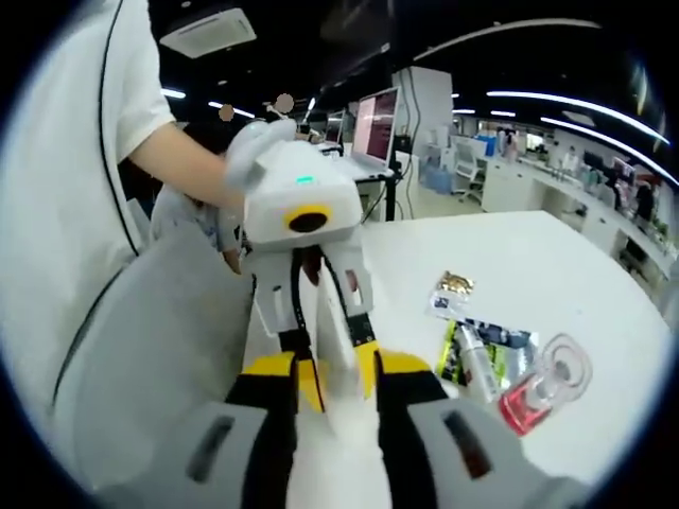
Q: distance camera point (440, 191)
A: About 123.3 in
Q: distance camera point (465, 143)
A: About 104.7 in
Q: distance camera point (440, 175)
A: About 118.3 in
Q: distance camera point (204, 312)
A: About 10.1 in
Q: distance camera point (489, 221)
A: About 23.2 in
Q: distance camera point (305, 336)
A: About 5.8 in
